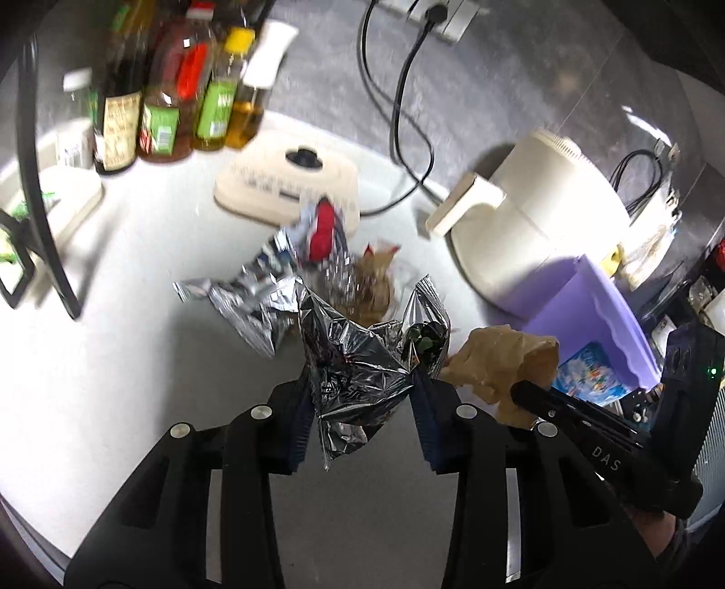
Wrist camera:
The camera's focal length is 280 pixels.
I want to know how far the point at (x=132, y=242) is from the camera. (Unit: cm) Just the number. 18.8
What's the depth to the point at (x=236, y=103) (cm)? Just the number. 30.8
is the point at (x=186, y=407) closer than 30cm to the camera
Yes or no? Yes.
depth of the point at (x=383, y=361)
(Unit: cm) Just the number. 11.2
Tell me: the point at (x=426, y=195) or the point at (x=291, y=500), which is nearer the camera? point at (x=291, y=500)
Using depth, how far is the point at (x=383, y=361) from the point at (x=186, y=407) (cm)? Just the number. 13.1
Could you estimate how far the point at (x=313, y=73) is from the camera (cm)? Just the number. 34.2
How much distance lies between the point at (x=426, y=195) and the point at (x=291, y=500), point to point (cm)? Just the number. 50.4
